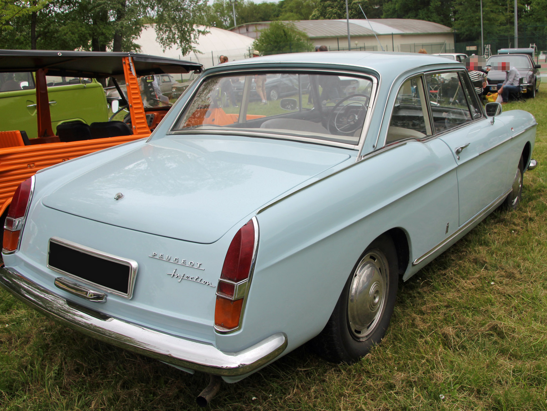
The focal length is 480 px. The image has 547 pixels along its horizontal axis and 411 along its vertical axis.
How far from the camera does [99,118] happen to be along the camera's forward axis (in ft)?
28.6

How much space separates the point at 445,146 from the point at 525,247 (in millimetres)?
1402

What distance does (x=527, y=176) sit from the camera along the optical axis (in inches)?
232

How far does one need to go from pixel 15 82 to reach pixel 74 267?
6.40 m

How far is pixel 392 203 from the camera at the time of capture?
8.04 feet

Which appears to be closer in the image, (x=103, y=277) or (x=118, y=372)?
(x=103, y=277)

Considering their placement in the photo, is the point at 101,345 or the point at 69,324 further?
the point at 101,345

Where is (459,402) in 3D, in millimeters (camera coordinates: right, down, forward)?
(855, 906, 2190)

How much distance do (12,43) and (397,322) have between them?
21100 millimetres

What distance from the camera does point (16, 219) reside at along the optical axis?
8.14 ft

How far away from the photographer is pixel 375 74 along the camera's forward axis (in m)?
2.77

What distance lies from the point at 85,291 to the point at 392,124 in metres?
1.87

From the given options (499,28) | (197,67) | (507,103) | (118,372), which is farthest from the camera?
(499,28)

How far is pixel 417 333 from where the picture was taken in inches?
108

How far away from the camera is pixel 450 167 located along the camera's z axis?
2.99 metres

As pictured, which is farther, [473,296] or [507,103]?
[507,103]

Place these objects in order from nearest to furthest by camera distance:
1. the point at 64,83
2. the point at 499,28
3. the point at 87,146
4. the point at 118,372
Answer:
the point at 118,372
the point at 87,146
the point at 64,83
the point at 499,28

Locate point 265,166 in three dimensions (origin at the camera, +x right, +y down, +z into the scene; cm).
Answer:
(-4, -20, 239)

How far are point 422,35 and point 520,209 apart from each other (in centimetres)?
6062

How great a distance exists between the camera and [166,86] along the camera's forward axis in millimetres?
17446

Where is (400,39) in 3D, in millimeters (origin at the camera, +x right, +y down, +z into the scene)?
(14900, -19448, 55915)

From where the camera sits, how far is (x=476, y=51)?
39998 millimetres

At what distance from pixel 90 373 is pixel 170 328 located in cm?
95
